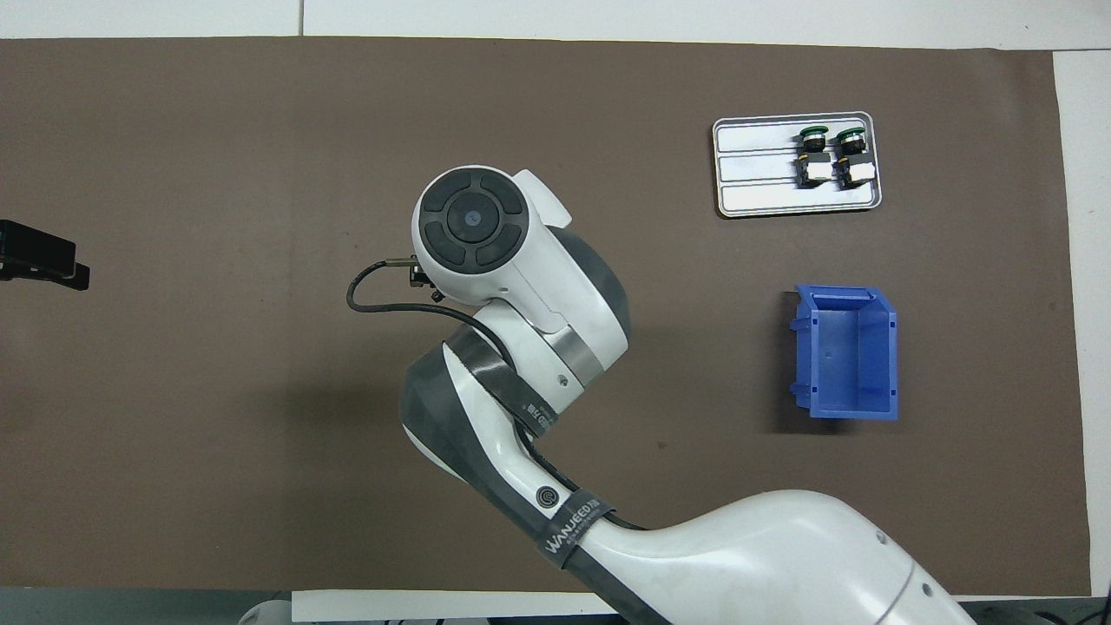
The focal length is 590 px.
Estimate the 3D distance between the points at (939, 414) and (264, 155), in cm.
104.2
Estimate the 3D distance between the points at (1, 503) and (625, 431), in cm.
86.6
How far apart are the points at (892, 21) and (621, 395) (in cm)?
69.4
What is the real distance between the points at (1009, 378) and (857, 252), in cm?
27.8
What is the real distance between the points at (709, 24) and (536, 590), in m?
0.86
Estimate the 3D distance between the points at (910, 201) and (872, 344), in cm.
23.3
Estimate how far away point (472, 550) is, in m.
0.82
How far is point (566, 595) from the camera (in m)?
0.81
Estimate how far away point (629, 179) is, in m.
0.88
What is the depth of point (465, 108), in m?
0.88
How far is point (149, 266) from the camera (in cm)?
85.0
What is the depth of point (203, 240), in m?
0.85
